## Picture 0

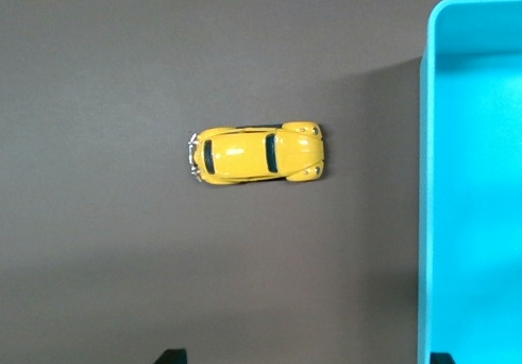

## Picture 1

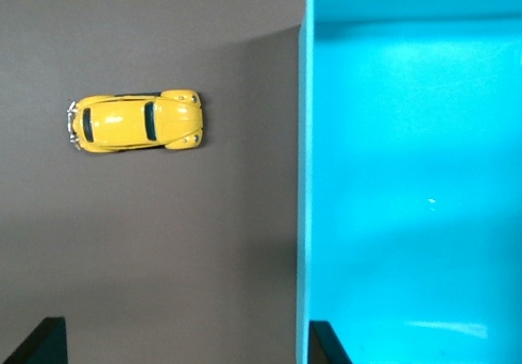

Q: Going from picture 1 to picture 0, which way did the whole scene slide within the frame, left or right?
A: Right.
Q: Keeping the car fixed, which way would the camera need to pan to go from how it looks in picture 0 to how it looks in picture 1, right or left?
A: Right.
